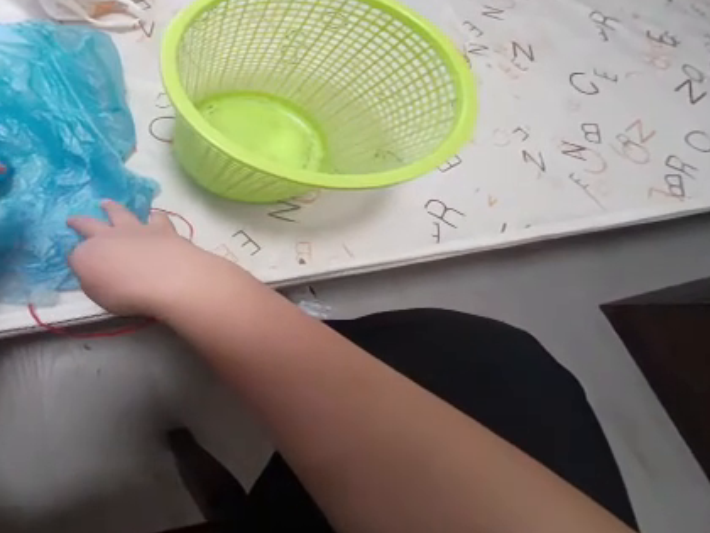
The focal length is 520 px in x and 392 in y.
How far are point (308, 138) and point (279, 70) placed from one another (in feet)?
0.390

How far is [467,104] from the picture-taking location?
0.438 m

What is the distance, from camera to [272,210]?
1.916ft

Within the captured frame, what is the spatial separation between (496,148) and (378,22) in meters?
0.338

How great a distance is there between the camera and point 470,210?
696 millimetres

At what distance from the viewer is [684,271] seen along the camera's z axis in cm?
153.6

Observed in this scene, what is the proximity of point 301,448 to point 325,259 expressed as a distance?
31.2 cm

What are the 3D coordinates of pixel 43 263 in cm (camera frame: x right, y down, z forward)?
(-27.3, 0.9, 44.2)

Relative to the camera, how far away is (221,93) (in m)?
0.553

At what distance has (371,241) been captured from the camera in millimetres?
627

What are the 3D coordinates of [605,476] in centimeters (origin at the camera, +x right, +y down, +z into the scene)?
(14.0, 15.9, 46.1)

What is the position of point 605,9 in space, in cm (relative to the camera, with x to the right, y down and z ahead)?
(40.5, -54.3, 89.9)

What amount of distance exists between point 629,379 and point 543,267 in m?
0.271

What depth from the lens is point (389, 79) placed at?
0.502 m

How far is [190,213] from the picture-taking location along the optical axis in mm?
544

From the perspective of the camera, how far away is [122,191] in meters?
0.468
